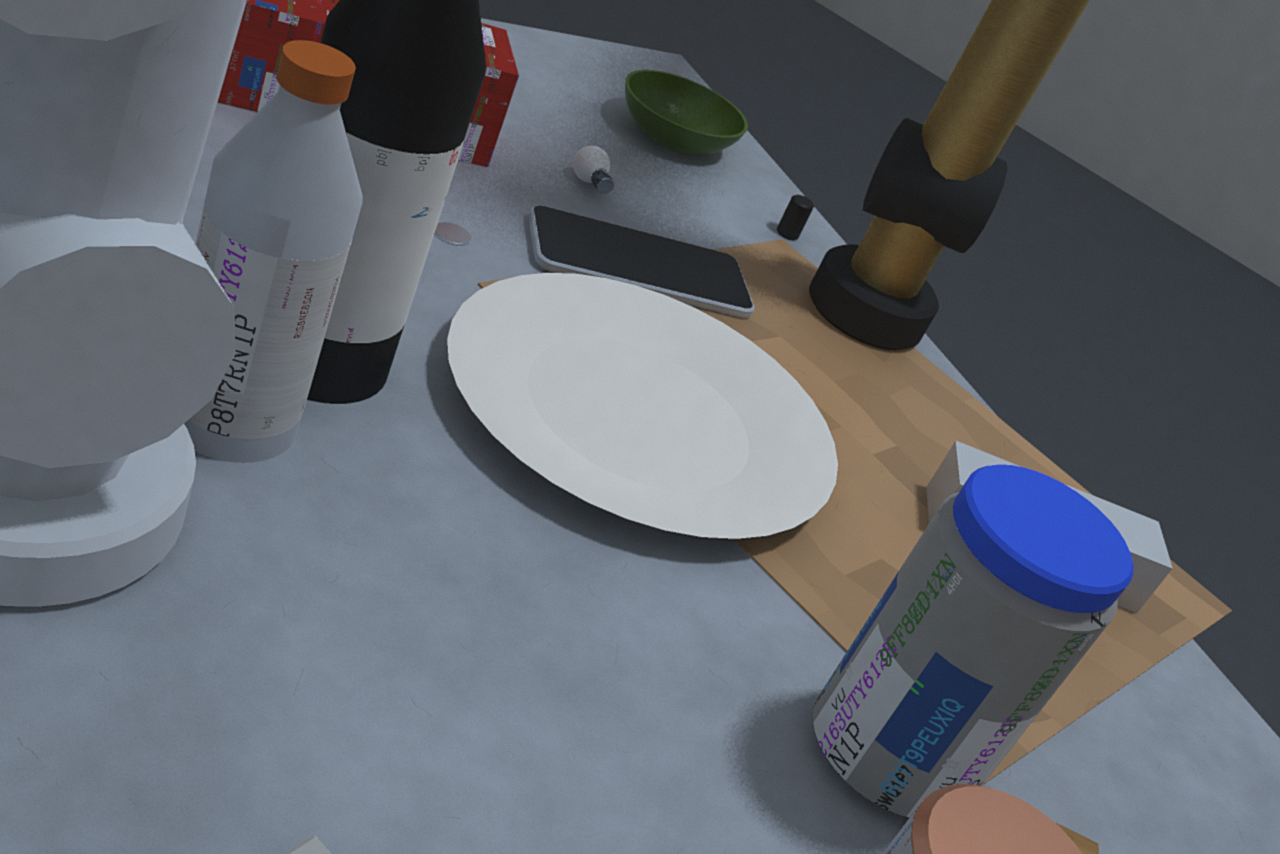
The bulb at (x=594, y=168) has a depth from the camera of 1.012 m.
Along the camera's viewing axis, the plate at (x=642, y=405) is 0.813 m out.
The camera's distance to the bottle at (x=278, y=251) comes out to 0.592 m.
